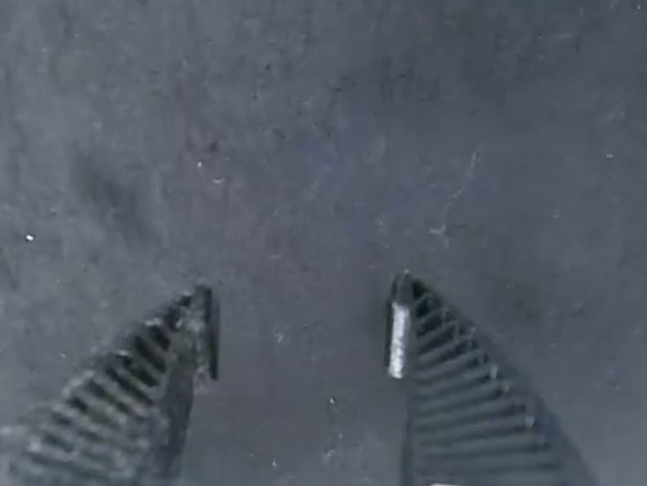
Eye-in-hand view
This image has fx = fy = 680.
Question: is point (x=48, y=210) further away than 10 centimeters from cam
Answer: Yes

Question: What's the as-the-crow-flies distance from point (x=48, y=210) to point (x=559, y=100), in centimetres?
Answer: 13.7

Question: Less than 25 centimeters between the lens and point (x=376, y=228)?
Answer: Yes

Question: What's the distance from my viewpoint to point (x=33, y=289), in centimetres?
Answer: 18.3

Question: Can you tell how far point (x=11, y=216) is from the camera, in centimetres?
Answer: 17.4

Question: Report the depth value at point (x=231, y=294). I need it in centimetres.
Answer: 19.0

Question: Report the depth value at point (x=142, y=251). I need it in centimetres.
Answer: 18.2

